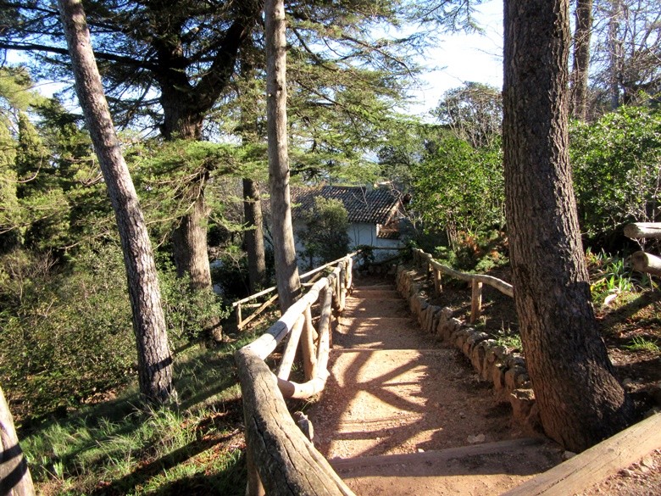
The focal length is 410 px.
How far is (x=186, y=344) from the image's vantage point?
9.88 meters

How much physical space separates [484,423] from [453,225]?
6.67 meters

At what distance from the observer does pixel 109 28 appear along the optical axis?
7762 mm

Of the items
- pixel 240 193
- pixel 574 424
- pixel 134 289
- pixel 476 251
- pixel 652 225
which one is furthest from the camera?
pixel 240 193

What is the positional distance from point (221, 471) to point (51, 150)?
11.5 meters

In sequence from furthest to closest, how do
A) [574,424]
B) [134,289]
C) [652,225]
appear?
[134,289]
[652,225]
[574,424]

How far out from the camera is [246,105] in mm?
9422

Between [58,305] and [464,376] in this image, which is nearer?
[464,376]

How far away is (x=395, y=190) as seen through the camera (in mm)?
21000

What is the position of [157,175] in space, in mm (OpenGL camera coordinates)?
(-3265, 1357, -7641)

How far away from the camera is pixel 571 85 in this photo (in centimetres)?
959

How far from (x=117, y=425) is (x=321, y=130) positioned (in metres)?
6.75

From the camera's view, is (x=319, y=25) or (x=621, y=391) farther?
(x=319, y=25)

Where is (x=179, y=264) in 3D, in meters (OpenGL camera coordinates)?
(-3.79, -0.40, -10.17)

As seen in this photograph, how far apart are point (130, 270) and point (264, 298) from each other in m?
8.53

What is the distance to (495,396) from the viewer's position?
3963 mm

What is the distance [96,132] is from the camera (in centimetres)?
534

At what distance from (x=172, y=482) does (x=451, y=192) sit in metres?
7.39

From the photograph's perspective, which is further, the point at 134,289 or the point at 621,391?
the point at 134,289

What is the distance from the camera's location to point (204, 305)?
10.1m

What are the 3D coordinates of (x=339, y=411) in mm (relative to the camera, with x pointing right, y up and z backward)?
(89, -1631, -4043)

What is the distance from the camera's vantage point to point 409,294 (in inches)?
387

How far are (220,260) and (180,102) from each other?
35.2ft
